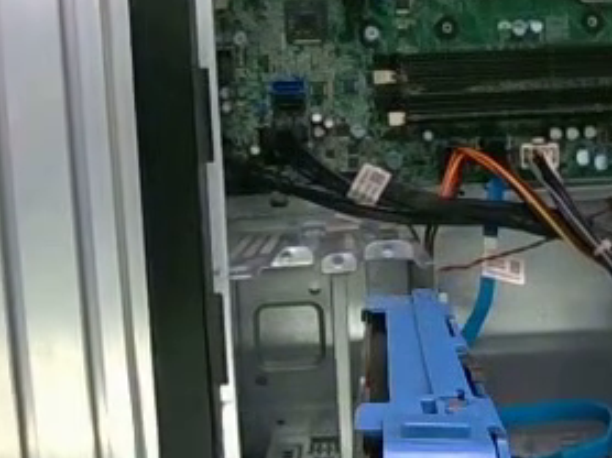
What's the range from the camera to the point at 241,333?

It's about 18.6 inches away.

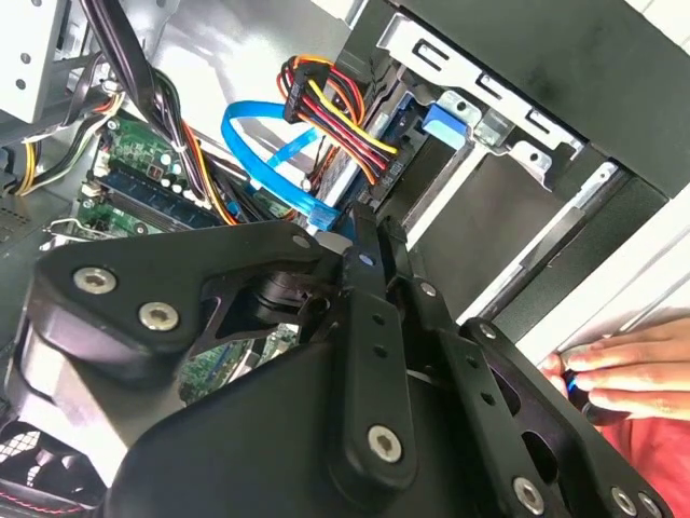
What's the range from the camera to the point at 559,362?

It's about 16.5 inches away.

